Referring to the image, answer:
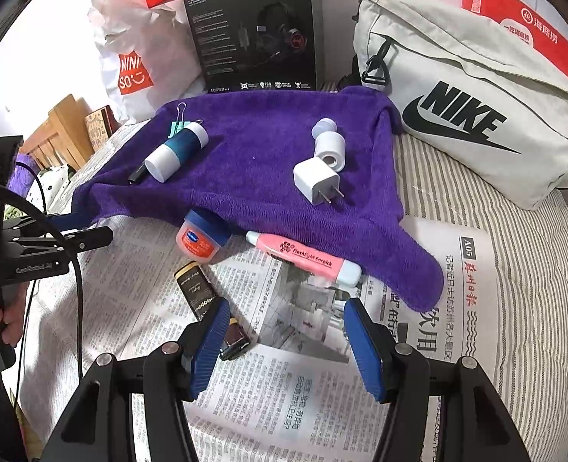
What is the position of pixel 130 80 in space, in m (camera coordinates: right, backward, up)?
(-0.269, -0.288, 0.268)

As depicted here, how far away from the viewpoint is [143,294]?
6.59 inches

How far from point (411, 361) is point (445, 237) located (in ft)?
0.449

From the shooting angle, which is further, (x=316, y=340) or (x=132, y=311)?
(x=132, y=311)

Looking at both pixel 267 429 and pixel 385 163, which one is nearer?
pixel 267 429

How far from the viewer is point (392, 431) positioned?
0.039 metres

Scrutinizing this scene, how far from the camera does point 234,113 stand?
30.7cm

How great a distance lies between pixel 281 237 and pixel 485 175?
0.808 feet

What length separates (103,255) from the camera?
0.652 feet

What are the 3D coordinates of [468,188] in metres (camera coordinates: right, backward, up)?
(0.204, -0.200, 0.050)

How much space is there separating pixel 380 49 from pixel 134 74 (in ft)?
1.246

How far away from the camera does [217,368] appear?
0.130 m

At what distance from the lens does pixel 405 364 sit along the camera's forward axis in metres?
0.063

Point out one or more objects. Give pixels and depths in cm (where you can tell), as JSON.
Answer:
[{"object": "newspaper", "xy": [282, 395], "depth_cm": 11.6}, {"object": "red bag", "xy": [520, 22]}, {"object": "Vaseline jar", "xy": [201, 238], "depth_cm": 16.2}, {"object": "dark gold tube", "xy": [199, 288], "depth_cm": 15.7}, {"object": "pink pen", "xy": [305, 259], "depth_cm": 16.0}, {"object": "white Nike bag", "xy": [467, 95]}]

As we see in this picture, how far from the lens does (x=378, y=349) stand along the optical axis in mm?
73

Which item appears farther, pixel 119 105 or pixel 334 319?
pixel 119 105

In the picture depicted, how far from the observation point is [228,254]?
18.2 centimetres

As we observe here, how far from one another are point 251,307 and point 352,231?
0.084m
